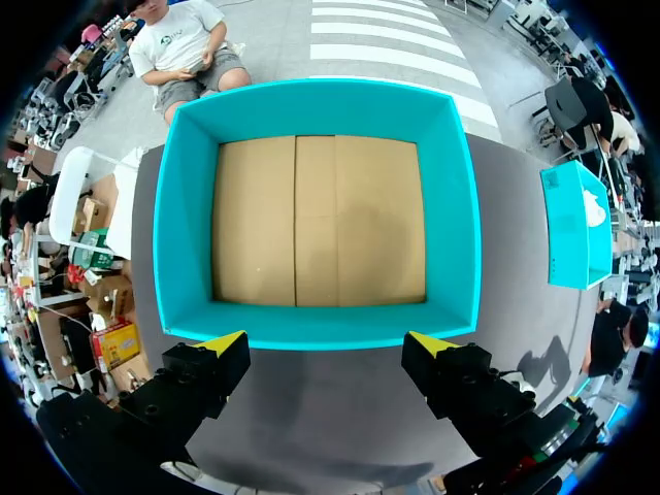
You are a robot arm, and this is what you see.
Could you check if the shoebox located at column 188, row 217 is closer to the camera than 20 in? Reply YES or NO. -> YES
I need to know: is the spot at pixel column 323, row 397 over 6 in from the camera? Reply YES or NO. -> YES
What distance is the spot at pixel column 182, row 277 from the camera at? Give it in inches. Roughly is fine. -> 10 in
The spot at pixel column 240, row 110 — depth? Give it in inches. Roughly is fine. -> 10 in
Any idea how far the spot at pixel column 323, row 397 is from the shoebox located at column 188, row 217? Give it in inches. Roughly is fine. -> 15 in
